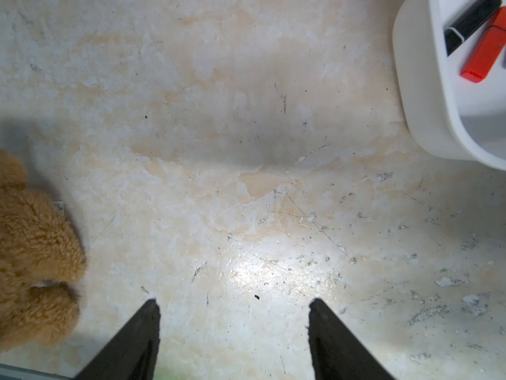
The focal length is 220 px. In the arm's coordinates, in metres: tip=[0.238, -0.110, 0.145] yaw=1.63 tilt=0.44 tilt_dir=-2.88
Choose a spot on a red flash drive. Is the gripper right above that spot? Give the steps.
Red flash drive: at (496, 36)
Where the gripper would land: (255, 230)
Gap right in the picture ~ 0.206 m
Gap up in the picture ~ 0.162 m
Picture right, in the arm's axes = (cos(yaw), sin(yaw)) = (cos(1.63), sin(1.63)) = (-0.059, 0.998)
Picture up, in the arm's axes = (-sin(yaw), cos(yaw)) = (-0.998, -0.059)
Move = gap right * picture right + gap up * picture up = 0.206 * (-0.059, 0.998) + 0.162 * (-0.998, -0.059) = (-0.174, 0.196) m
Target = tip + move = (0.238, -0.110) + (-0.174, 0.196) = (0.064, 0.086) m
Length of the move = sqrt((-0.174)**2 + 0.196**2) = 0.262 m
Lined up (within 0.02 m)? 0.262 >= 0.02, so no
